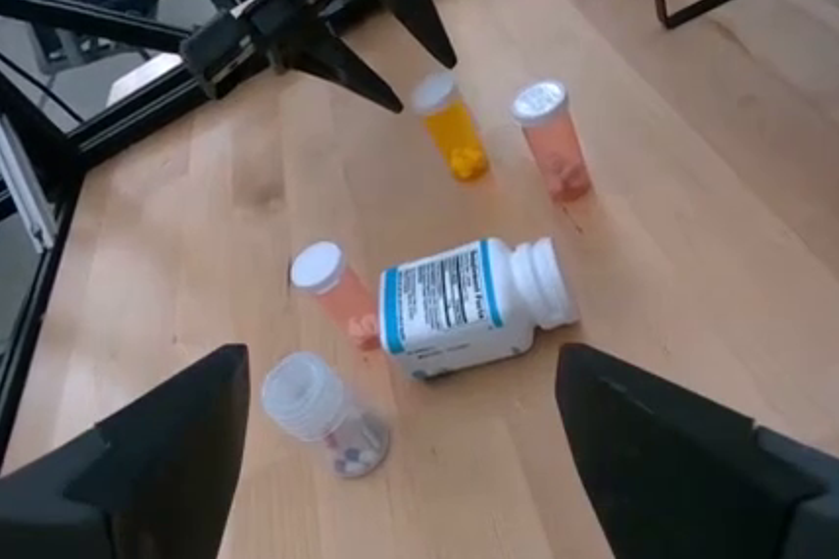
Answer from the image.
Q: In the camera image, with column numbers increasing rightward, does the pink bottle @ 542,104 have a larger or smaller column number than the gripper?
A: larger
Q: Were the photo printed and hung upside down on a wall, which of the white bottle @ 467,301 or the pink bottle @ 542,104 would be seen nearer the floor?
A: the pink bottle
